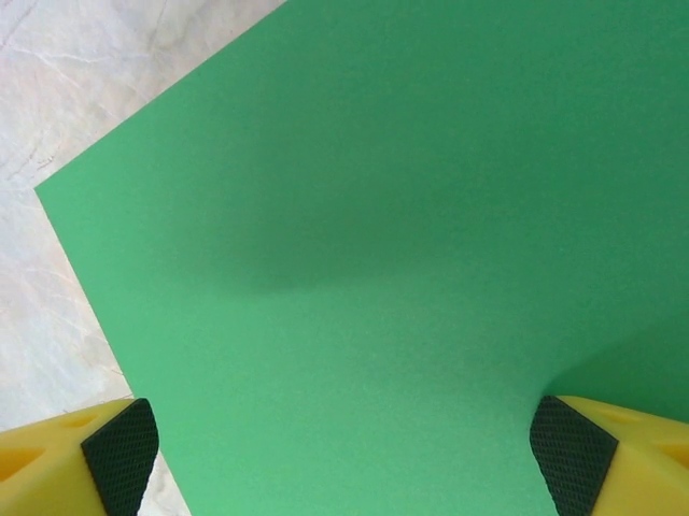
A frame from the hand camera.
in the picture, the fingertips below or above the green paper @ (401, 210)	below
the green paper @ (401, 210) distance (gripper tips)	47 mm
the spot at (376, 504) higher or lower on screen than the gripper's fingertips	lower
